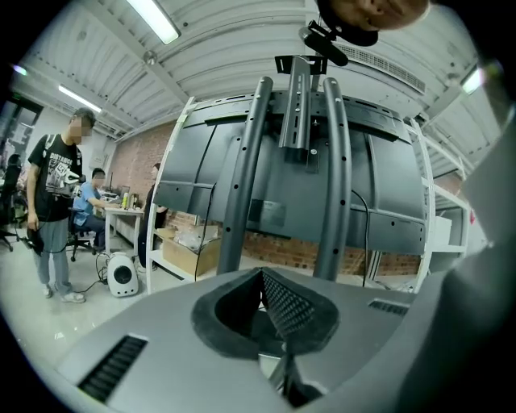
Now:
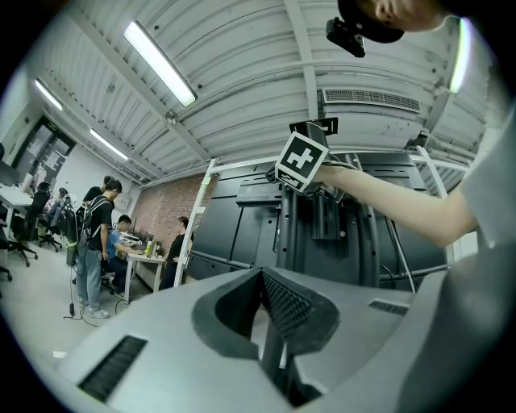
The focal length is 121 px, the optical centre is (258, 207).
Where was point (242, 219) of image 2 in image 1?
[211, 141]
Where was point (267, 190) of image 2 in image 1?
[237, 107]
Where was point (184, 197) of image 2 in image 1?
[160, 145]
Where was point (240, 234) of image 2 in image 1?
[208, 156]
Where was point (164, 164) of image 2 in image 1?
[140, 112]
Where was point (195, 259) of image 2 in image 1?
[161, 186]
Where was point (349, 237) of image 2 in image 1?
[320, 156]
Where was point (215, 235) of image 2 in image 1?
[183, 161]
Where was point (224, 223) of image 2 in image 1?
[193, 148]
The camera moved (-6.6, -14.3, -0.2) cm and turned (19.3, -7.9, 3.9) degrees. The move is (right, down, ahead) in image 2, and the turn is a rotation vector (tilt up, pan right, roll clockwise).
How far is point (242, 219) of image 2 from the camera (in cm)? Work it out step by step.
In image 1: (211, 141)
Lens distortion: too large to triangulate
Depth by eye ≈ 53.8 cm
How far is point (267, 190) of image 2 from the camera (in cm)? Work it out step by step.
In image 1: (237, 107)
Lens distortion: too large to triangulate
Depth by eye ≈ 44.9 cm
